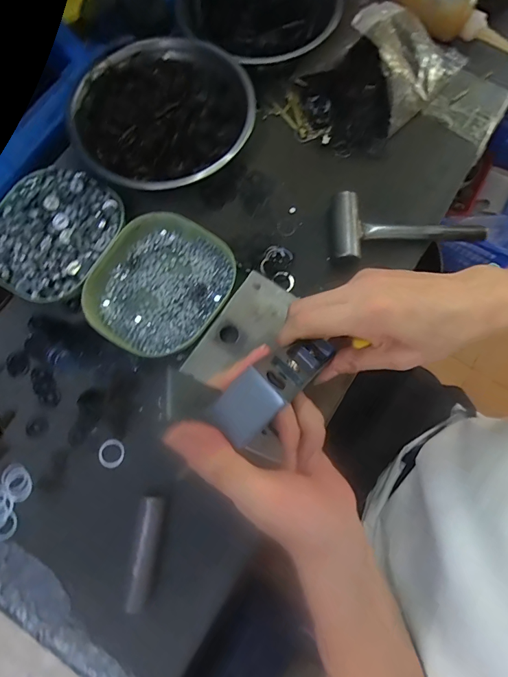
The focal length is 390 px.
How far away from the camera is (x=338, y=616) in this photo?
9.63 inches

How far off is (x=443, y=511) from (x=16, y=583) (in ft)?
1.30

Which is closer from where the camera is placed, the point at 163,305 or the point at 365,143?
the point at 163,305

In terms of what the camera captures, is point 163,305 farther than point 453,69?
No

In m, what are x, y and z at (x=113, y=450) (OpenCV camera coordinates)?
(-0.141, 0.112, 0.393)

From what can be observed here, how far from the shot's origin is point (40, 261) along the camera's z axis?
0.42 meters

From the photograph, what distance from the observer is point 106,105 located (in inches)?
17.50

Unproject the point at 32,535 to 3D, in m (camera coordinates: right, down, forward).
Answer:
(-0.211, 0.188, 0.375)

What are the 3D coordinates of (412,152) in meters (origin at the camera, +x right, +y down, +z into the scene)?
(0.196, -0.230, 0.487)

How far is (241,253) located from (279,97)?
0.23m

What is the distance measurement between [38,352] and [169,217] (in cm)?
20.3

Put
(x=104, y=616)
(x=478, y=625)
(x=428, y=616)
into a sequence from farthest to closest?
(x=104, y=616)
(x=428, y=616)
(x=478, y=625)

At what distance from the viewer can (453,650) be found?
0.27 metres

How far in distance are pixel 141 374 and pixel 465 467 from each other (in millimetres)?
331

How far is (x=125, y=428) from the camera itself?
399 millimetres

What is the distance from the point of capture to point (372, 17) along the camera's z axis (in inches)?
16.52

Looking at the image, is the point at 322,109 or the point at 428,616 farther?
the point at 322,109

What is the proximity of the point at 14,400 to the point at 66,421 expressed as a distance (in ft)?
0.19

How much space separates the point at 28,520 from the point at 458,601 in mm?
378

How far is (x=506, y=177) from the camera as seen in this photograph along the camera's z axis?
1.41m

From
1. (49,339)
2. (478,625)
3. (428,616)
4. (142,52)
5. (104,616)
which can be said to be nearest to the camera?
(478,625)

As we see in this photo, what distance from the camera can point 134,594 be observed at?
0.34 metres

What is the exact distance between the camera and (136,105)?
0.44 metres
